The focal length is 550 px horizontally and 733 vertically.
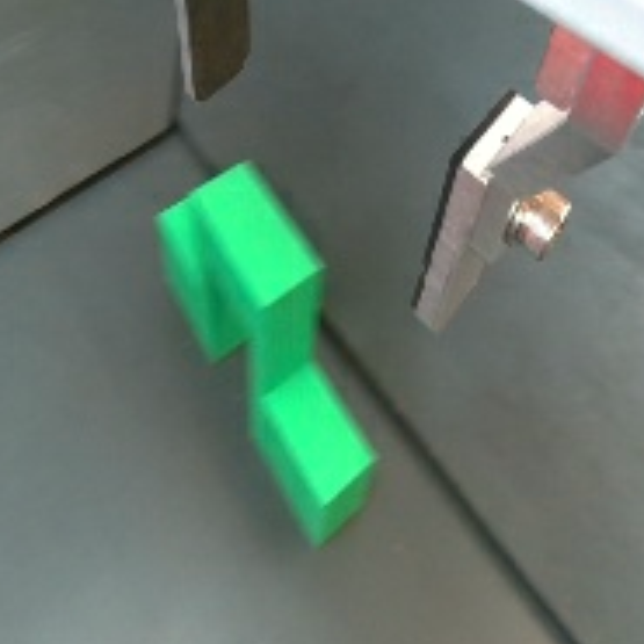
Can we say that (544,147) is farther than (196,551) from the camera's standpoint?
No

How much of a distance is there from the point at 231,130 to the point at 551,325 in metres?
0.230

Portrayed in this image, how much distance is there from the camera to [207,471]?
29.7cm

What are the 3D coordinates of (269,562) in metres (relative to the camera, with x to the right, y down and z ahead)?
(-0.027, 0.091, 0.280)

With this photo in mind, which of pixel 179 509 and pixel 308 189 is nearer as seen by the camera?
pixel 179 509

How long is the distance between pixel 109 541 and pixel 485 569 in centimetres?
19.3

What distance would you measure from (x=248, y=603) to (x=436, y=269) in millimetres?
193

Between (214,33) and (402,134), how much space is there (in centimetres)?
17.9

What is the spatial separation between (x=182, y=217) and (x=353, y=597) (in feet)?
0.595

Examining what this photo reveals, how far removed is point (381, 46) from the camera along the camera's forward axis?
1.075 feet

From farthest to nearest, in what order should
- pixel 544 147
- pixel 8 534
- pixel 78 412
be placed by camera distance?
pixel 78 412 → pixel 8 534 → pixel 544 147

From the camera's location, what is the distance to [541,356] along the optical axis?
0.922 feet

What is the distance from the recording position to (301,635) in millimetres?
267

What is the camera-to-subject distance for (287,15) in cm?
36.0

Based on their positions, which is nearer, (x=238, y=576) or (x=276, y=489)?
(x=238, y=576)

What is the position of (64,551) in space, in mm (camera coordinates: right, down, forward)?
(-130, 87, 271)

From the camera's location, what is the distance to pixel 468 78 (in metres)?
0.302

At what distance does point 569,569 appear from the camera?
273mm

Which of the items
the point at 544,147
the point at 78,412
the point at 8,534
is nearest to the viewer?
the point at 544,147

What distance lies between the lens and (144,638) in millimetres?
258

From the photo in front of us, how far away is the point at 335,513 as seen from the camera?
268 mm

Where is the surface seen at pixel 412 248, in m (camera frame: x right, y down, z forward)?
(0.051, -0.032, 0.313)

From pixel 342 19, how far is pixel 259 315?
0.184m
